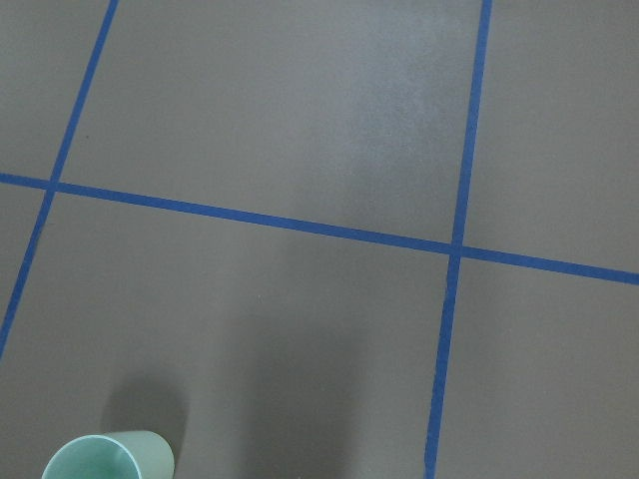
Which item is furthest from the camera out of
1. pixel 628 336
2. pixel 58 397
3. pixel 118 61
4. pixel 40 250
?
pixel 118 61

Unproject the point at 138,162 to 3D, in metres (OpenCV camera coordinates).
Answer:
(-0.184, -0.077, 0.466)

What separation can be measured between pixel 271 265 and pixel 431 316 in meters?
0.153

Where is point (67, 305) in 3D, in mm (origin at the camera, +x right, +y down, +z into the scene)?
(-240, 65, 438)

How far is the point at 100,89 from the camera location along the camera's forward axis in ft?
1.606

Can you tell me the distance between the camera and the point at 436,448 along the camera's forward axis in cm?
38.6

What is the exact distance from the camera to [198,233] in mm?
444

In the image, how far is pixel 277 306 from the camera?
423 millimetres

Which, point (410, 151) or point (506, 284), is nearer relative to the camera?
point (506, 284)

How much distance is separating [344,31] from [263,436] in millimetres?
404

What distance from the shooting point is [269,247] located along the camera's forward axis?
0.436 metres

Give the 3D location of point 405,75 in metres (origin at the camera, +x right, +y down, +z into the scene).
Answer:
(0.087, -0.164, 0.465)

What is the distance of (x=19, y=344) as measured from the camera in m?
0.433

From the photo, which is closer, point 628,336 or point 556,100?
point 628,336

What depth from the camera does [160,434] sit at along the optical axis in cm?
40.5

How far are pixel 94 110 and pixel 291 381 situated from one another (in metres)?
0.345

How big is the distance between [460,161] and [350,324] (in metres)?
0.187

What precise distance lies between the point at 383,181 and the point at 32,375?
0.375m

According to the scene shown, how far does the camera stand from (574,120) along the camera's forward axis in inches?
17.32

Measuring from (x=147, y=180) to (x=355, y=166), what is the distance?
20.9 centimetres

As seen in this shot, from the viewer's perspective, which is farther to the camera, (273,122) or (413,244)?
(273,122)

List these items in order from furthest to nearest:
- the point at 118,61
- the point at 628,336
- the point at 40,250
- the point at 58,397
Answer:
the point at 118,61 > the point at 40,250 > the point at 58,397 > the point at 628,336

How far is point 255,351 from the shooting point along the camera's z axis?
0.415 meters
